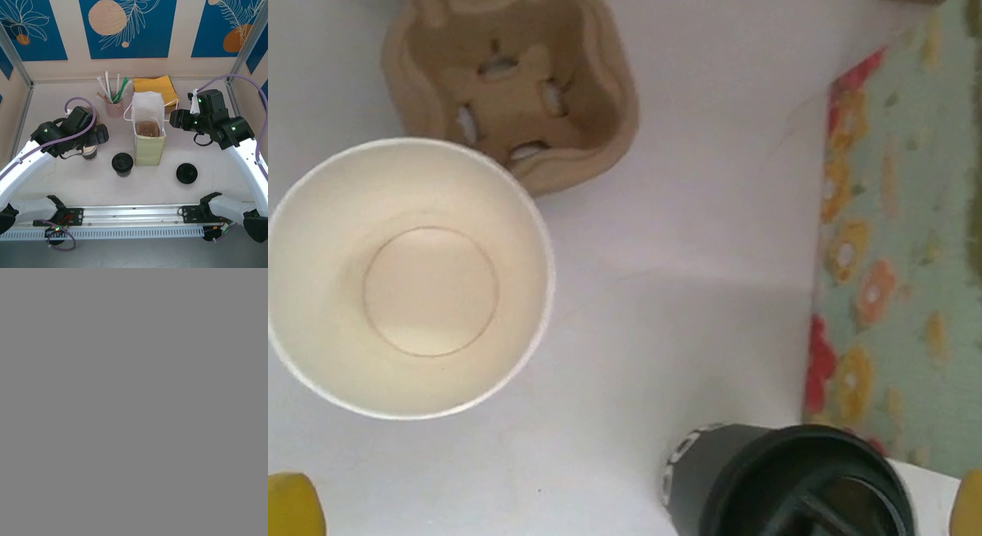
remaining fingertip advance to the bag @ (912, 208) (inches)? Answer in JSON.

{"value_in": 8.0}

For alignment with the takeout coffee cup @ (404, 277), would you move the gripper left or right? Answer in JSON.

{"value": "left"}

What's the left/right, up/down, in/out move that gets the jaws onto the cardboard cup carrier @ (504, 66) (inches)? Answer in JSON. Use signs: + is right and up and forward.

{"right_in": -2.6, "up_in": 1.1, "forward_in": 10.6}

distance left right from fingers to the bag @ (912, 208) (inches)? Answer in JSON. Positive means right.

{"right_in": 5.1}

Estimate how much forward motion is left before the fingertips come level with the takeout coffee cup @ (404, 277). (Unit: inches) Answer in JSON.

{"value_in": 7.5}

